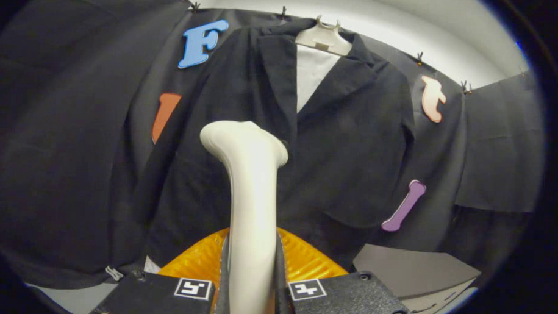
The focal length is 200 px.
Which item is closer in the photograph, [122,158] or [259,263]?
[259,263]

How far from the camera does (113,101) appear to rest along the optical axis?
22.71 inches

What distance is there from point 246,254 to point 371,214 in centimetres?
24.9

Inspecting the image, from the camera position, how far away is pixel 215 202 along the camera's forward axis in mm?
270

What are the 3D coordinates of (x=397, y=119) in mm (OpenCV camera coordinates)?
(219, -76, 306)

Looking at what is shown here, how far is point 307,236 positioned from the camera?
0.267 metres

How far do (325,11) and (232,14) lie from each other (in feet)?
1.895

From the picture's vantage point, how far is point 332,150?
29.0 cm

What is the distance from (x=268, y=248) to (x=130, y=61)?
935mm

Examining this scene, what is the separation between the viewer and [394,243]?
0.759m

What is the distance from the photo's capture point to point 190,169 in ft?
0.909

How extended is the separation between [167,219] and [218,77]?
0.952ft

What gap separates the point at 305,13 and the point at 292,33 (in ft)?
2.906

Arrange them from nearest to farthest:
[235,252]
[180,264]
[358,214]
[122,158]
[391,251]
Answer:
1. [180,264]
2. [235,252]
3. [358,214]
4. [391,251]
5. [122,158]

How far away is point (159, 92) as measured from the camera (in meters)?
0.741

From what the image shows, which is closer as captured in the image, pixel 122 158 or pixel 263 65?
pixel 263 65

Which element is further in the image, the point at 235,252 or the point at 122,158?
the point at 122,158

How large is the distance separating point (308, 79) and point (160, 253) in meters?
0.432

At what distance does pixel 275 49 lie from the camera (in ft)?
1.010

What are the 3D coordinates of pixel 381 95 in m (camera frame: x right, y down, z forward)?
(0.191, -0.125, 0.307)

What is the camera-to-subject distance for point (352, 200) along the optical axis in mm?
278

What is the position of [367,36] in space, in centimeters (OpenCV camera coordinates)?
(54.0, -77.8, 82.9)

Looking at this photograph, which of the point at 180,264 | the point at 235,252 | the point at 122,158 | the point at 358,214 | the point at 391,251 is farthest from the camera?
the point at 122,158
